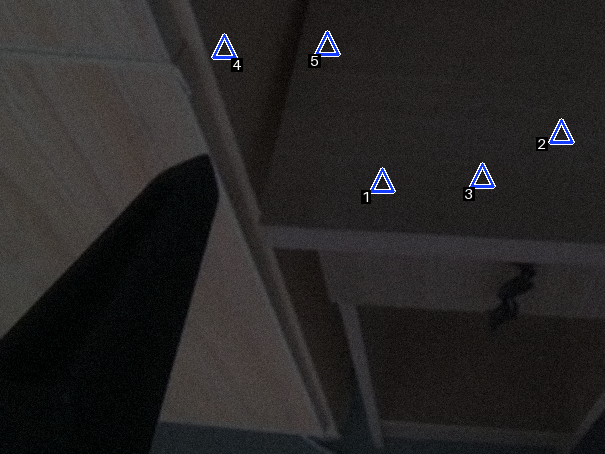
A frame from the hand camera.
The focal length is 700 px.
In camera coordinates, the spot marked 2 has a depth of forty-four centimetres.
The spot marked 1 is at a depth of forty-four centimetres.
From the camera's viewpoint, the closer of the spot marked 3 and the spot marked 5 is the spot marked 3.
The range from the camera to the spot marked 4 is forty centimetres.
